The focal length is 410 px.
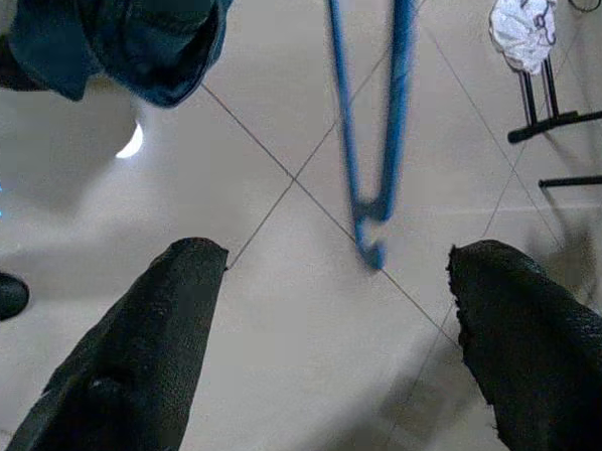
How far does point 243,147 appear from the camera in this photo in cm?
70.7

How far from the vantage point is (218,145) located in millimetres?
686

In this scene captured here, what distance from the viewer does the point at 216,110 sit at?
682mm

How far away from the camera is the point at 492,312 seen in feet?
0.267

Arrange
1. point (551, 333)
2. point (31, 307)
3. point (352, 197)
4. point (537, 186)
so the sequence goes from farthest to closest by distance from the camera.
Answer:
point (537, 186)
point (352, 197)
point (31, 307)
point (551, 333)

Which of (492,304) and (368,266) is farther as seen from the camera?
(368,266)

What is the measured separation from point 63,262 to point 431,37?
88.6cm

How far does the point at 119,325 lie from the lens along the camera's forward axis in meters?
0.065

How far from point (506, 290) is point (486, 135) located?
1.100m

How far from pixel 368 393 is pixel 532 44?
101.2 centimetres

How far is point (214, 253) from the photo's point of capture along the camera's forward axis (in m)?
0.096

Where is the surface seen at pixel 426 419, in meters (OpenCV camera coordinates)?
(0.288, 0.445, 0.937)

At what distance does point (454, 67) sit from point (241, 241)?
2.275ft

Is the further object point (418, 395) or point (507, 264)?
point (418, 395)

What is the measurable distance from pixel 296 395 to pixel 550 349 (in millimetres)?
775

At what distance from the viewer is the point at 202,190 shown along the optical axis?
0.671 meters

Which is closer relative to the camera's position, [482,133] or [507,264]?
[507,264]

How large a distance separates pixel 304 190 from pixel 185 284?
2.299 feet

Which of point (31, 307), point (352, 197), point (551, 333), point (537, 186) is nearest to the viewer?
point (551, 333)

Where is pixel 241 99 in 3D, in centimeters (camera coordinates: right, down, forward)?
(-10.4, -22.1, 70.4)

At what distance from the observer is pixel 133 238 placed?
0.613 m

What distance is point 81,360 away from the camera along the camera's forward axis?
0.063 meters

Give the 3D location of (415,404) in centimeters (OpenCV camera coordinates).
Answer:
(25.8, 40.3, 92.0)
